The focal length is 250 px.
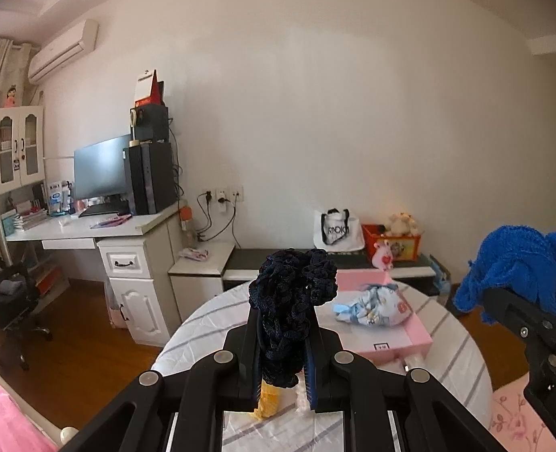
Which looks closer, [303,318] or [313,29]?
[303,318]

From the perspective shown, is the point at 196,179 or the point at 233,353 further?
the point at 196,179

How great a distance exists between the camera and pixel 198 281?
1.409 meters

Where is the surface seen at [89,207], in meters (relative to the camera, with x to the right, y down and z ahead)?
(-1.480, -0.176, 1.595)

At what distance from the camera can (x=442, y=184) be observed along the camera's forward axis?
1.602m

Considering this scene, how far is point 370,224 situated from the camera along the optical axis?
1648mm

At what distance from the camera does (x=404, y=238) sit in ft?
4.814

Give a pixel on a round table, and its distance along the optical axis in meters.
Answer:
[456,350], 0.328 meters

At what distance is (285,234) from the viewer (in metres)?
1.750

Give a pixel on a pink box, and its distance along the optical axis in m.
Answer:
[396,338], 0.391 m

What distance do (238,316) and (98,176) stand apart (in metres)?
1.698

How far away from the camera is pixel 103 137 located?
1551 mm

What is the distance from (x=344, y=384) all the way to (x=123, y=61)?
223.6 centimetres

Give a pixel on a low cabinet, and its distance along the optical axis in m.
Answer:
[246,259], 1.572 m

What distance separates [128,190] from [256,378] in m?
1.563

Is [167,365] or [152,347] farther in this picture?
[152,347]

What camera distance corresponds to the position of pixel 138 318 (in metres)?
1.327

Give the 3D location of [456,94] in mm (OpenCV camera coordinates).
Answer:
(1331, -1032, 1381)

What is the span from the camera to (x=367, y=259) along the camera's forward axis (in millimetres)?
1492

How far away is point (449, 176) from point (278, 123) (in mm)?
1311
